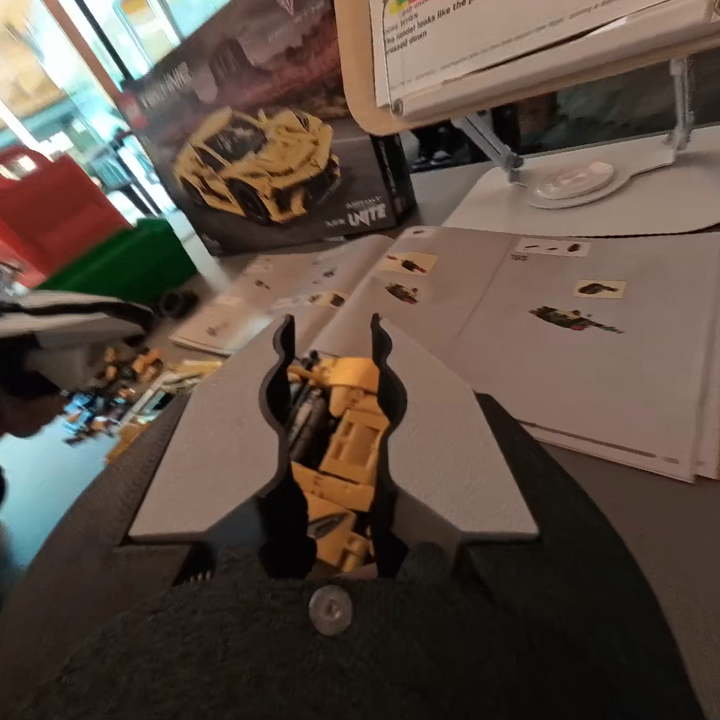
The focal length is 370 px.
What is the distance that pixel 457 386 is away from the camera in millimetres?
99

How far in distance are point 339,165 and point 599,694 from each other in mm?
470

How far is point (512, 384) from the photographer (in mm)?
238

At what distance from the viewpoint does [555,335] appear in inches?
9.95

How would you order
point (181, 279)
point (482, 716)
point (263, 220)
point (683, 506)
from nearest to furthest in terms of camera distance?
point (482, 716)
point (683, 506)
point (263, 220)
point (181, 279)

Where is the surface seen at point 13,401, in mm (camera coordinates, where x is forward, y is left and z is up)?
(270, 272, -32)

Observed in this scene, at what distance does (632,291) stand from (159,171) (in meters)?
0.639

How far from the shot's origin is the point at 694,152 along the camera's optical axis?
330 millimetres

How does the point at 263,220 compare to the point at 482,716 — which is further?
the point at 263,220

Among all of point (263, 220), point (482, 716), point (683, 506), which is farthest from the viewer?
point (263, 220)

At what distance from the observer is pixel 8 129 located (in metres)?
4.115

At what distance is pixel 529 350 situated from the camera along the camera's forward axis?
25.2 centimetres

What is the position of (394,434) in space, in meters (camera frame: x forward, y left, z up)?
(0.083, -0.007, -0.017)

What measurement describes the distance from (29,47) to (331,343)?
21.395 feet

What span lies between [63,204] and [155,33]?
568.3 cm

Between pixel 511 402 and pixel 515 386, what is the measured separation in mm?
12

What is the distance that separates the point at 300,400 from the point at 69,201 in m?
1.114

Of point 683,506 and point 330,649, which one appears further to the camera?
point 683,506

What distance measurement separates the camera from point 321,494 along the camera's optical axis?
0.610 ft

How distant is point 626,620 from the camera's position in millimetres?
55

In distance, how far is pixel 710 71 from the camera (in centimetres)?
189.9

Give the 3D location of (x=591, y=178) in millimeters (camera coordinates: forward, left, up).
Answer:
(350, -211, 168)

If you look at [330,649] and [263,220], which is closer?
[330,649]
